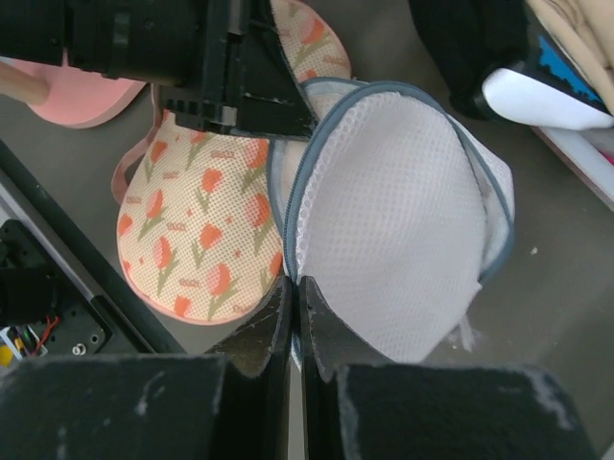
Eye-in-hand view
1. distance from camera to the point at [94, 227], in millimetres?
About 427 millimetres.
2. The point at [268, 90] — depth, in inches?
About 8.9 inches.
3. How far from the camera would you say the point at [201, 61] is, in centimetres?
About 18.4 centimetres.
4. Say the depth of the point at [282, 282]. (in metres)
About 0.132 metres.
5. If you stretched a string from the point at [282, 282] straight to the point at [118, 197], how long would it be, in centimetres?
About 34.2 centimetres.
